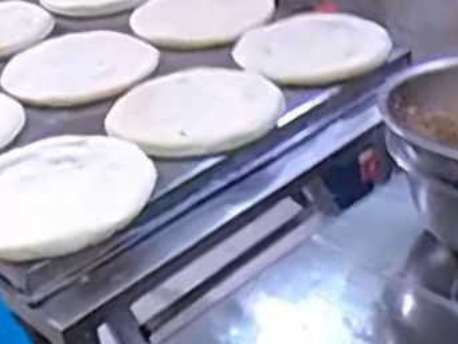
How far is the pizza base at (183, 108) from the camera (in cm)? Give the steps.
Edges: (103, 123), (285, 101)
Actual size: about 21.0 cm
Size in the image = sqrt((285 - 103)^2 + (123 - 101)^2) = 183 px
Focal length: about 870 px
Distance from the camera = focal length * actual size / size in the image = 870 * 21.0 / 183 = 99.8 cm
